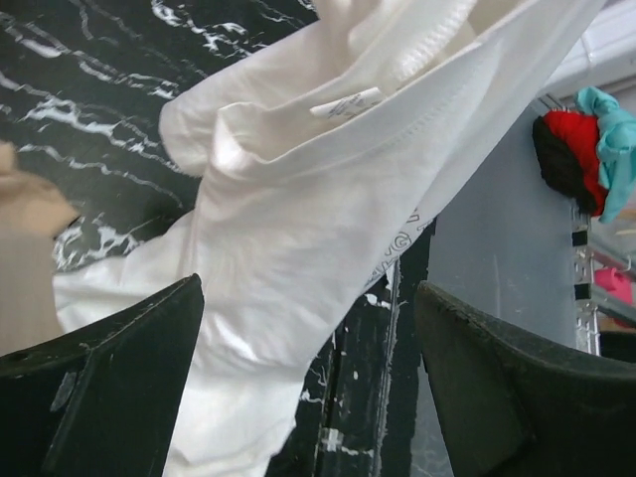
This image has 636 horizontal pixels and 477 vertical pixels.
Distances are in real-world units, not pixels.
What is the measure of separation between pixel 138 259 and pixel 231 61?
262 mm

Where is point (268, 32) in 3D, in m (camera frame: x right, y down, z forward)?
(-0.050, -0.251, 0.466)

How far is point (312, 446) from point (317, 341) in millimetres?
200

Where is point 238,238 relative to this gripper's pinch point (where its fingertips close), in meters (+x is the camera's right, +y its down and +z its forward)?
(-0.042, -0.021, 0.085)

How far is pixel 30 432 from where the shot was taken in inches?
2.39

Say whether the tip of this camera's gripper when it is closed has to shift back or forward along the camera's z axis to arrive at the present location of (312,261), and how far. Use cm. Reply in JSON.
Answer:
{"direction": "forward", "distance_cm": 7.0}

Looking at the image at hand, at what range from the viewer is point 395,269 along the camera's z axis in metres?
0.49

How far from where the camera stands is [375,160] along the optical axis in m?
0.19

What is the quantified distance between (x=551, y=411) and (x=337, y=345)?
375mm

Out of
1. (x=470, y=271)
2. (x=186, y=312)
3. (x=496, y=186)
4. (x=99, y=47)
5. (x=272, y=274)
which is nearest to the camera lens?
(x=186, y=312)

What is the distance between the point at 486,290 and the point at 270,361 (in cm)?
43.6

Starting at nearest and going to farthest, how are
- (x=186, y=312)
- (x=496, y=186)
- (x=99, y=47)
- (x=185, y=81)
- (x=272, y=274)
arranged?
(x=186, y=312), (x=272, y=274), (x=99, y=47), (x=185, y=81), (x=496, y=186)

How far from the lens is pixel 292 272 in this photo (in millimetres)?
225

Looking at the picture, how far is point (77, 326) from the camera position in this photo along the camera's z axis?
11.39 inches

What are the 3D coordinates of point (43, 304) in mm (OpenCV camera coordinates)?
(-200, 47, 288)

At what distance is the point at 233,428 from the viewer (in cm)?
29.7

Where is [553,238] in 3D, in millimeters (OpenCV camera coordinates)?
(448, -6, 714)

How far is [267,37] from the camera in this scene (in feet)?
1.52

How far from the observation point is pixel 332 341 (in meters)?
0.43

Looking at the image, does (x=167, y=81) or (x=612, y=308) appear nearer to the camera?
(x=167, y=81)

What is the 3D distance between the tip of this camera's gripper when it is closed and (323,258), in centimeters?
6.9

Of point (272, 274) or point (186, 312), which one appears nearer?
point (186, 312)

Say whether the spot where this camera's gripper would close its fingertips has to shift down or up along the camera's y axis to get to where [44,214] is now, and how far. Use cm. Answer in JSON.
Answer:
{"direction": "up", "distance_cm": 4.0}

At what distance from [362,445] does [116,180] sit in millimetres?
364

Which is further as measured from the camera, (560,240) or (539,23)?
(560,240)

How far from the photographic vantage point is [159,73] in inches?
15.11

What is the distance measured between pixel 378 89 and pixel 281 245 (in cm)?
9.6
